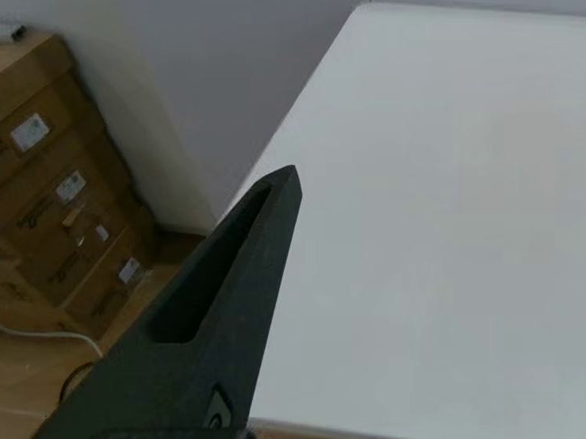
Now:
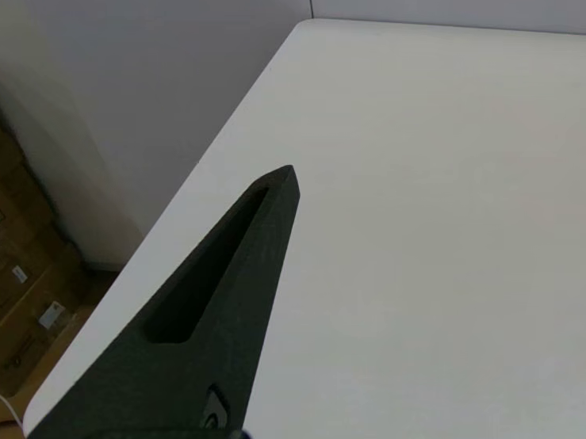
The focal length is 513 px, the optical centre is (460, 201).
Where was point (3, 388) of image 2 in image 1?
[91, 333]
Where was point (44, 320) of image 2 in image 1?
[122, 275]
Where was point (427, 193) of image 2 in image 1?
[478, 183]
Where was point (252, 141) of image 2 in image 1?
[315, 126]
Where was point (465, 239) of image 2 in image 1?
[512, 230]
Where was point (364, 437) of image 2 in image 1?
[414, 411]
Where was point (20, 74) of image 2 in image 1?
[103, 50]
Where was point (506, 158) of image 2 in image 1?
[555, 150]
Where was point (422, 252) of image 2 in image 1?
[471, 241]
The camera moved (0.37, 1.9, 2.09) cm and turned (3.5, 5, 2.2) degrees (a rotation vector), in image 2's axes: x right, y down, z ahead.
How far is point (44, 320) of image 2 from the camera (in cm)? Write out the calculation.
Same point in image 1: (122, 275)
Lens distortion: too large to triangulate
Depth by eye ~ 96.3 cm
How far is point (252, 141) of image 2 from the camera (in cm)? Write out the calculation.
Same point in image 1: (315, 126)
Lens distortion: small
With the camera's turn undone = (315, 126) rotated by (-3.5, -5, -2.2) degrees = (264, 163)
Disparity in y = 163 - 141 = 22 px
Pixels from centre = 163 - 201 = -38 px
Depth = (focal length * move down - pixels from centre * move ahead) / disparity = (513 * 1.9 - (-38) * 2.09) / 22 = (974.7 - (-79.42)) / 22 = 1054.12 / 22 = 47.9 cm
